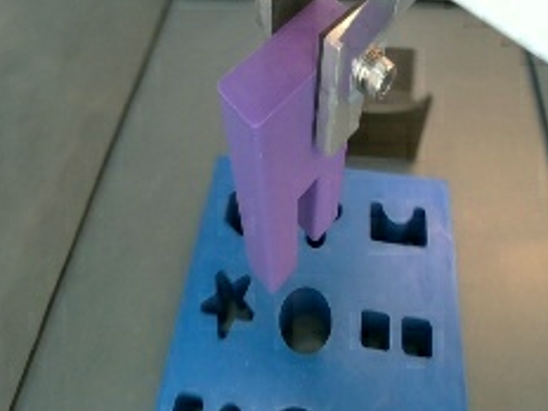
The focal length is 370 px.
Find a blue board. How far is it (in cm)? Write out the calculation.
Location: (379, 367)
Edges: (178, 320), (459, 320)
Size in pixels = 459 - 178 = 281 px
Physical size: about 22.7 cm
Depth = focal length * physical size / size in pixels = 370 * 22.7 / 281 = 29.9 cm
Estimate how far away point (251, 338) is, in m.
0.296
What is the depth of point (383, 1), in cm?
10.2
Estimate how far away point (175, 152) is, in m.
0.452
